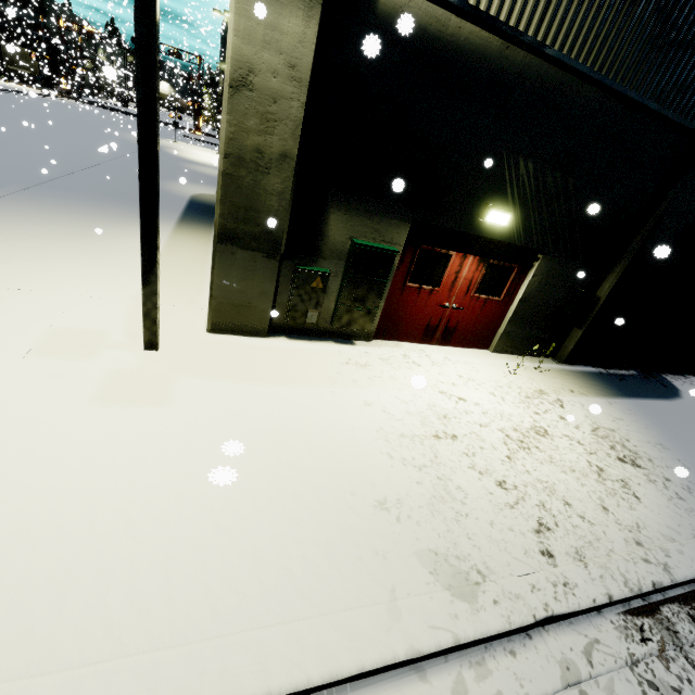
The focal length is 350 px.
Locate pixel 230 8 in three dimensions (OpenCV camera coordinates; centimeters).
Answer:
(-125, -364, 372)

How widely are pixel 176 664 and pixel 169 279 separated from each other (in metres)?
6.32

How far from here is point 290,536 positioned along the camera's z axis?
10.1 feet

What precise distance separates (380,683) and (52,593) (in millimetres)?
2364

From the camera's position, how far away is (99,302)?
5.55 meters

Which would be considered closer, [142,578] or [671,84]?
[142,578]

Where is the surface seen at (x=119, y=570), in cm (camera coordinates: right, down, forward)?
(-166, 163, 254)

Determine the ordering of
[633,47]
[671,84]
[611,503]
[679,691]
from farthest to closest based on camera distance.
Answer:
[671,84], [633,47], [611,503], [679,691]

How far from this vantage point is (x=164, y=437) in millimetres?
3648

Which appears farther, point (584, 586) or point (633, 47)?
point (633, 47)

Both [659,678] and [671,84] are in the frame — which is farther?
[671,84]

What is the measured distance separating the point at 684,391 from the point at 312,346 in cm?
989

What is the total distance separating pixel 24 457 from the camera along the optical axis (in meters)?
3.08

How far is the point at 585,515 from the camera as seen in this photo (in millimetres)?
4250

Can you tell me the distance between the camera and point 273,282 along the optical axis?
5430 mm

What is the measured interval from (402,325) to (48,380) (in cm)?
546

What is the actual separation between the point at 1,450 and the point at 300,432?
8.99ft

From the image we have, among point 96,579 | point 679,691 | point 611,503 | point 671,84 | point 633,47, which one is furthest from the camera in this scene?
point 671,84

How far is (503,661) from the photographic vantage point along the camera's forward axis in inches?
112

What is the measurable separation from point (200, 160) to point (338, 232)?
81.7ft

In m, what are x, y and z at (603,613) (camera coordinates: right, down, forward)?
(2.52, 2.61, 3.42)

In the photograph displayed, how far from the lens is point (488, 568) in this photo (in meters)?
3.30

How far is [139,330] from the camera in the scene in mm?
5184
